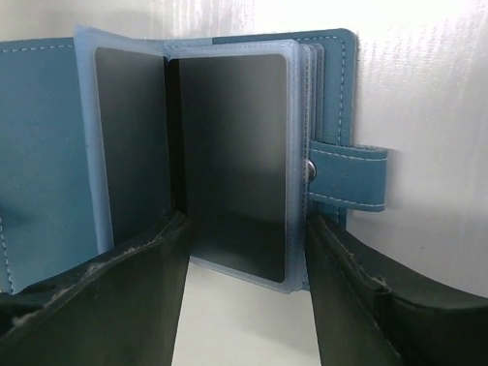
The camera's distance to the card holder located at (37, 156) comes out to 0.134 m.
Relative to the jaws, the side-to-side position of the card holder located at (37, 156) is 0.074 m left.
